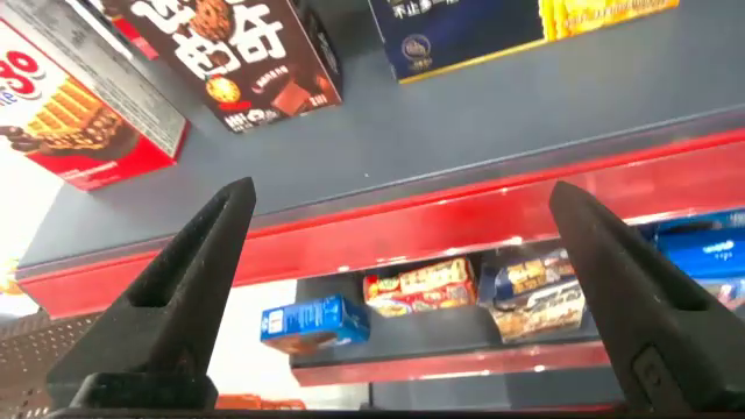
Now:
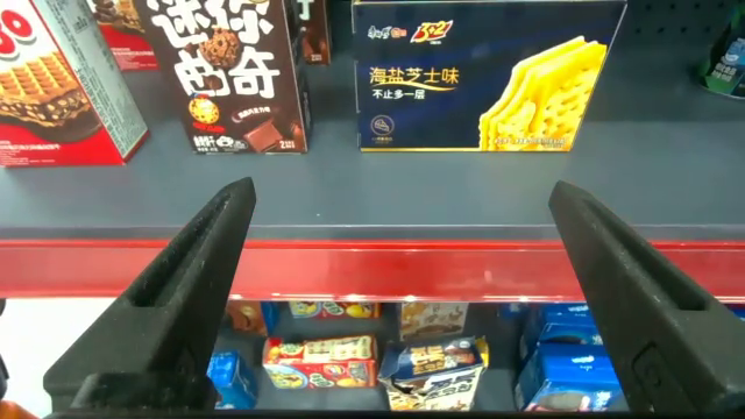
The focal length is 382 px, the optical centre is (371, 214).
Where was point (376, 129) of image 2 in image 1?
[410, 54]
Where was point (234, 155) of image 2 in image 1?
[270, 125]
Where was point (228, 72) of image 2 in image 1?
[229, 42]
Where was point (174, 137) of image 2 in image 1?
[210, 122]
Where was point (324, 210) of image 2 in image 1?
[371, 168]
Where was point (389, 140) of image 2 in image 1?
[429, 62]
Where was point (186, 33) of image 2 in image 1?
[171, 13]
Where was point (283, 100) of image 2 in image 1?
[297, 54]
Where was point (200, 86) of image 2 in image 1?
[209, 66]
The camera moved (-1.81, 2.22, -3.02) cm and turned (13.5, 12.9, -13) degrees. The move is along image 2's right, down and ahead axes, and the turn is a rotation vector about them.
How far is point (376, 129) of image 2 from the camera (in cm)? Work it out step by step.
Same point in image 1: (410, 54)
Lens distortion: small
Corrected for the turn = (410, 54) rotated by (-13.5, -12.9, 13) degrees = (347, 155)
Shift in x = 347 - 376 = -29 px
Pixels from centre = 347 - 371 = -24 px
Depth = (focal length * move right - pixels from centre * move ahead) / shift = (382 * (-1.81) - (-24) * (-3.02)) / (-29) = (-691.42 - 72.48) / (-29) = -763.9 / (-29) = 26.3 cm
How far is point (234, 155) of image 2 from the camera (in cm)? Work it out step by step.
Same point in image 1: (270, 125)
Lens distortion: small
Corrected for the turn = (270, 125) rotated by (-13.5, -12.9, 13) degrees = (191, 181)
Shift in x = 191 - 234 = -43 px
Pixels from centre = 191 - 371 = -180 px
Depth = (focal length * move right - pixels from centre * move ahead) / shift = (382 * (-1.81) - (-180) * (-3.02)) / (-43) = (-691.42 - 543.6) / (-43) = -1235.02 / (-43) = 28.7 cm
